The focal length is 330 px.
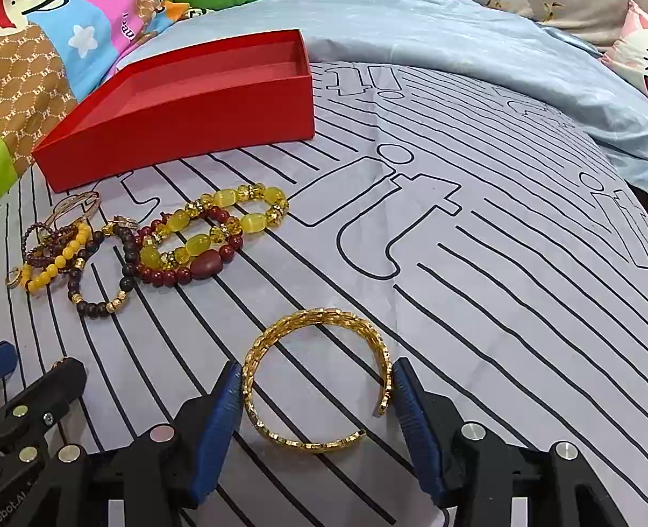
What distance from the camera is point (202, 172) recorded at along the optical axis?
216mm

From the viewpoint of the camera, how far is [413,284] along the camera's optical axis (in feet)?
0.494

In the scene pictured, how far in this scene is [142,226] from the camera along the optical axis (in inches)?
7.32

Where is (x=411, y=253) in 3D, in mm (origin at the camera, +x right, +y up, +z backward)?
(43, 5, -162)

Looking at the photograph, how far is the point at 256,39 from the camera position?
354 mm

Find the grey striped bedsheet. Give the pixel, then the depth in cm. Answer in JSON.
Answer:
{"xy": [423, 225], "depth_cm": 17.5}

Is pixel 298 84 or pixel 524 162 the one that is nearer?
pixel 298 84

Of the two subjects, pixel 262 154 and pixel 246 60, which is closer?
pixel 262 154

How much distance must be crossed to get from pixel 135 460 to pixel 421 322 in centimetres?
11.9

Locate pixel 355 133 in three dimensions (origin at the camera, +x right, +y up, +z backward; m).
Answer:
(0.024, 0.100, -0.242)

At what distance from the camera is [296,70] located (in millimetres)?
357

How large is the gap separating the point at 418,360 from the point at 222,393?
0.077 m

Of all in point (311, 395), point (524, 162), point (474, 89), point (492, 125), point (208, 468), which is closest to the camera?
point (208, 468)

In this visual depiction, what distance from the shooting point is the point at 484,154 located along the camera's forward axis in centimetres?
22.5

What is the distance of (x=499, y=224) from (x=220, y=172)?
0.181m

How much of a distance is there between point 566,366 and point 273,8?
33.17 inches

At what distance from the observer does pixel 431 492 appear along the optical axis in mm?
62

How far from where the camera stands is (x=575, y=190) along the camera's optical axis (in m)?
0.200
